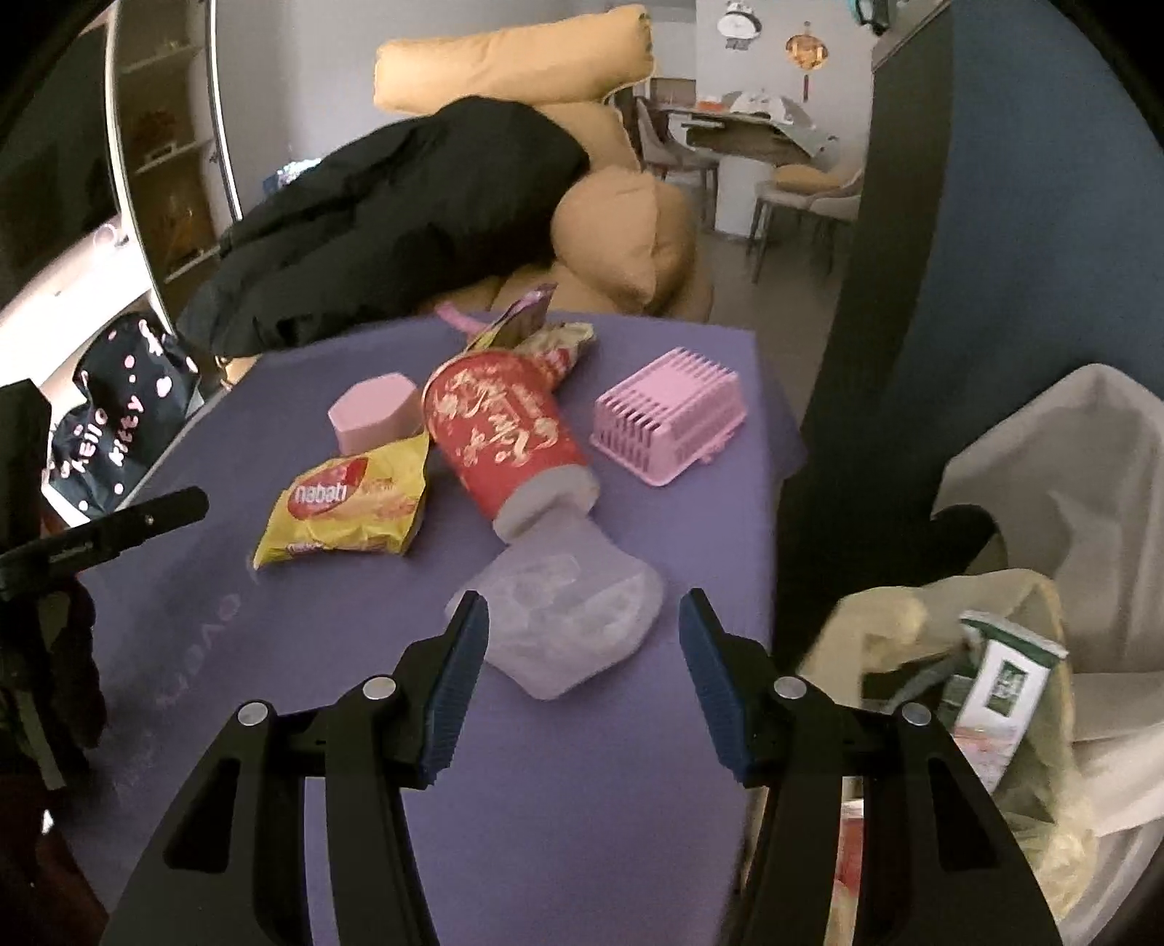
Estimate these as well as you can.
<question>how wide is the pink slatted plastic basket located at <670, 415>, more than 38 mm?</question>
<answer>Yes.</answer>
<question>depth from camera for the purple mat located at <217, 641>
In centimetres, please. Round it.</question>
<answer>About 18 cm.</answer>
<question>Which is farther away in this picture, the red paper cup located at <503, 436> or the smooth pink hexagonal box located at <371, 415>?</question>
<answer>The smooth pink hexagonal box.</answer>
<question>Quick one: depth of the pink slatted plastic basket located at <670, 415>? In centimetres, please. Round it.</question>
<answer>About 22 cm.</answer>
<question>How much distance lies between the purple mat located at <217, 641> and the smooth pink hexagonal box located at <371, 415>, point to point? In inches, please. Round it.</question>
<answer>About 7 in.</answer>
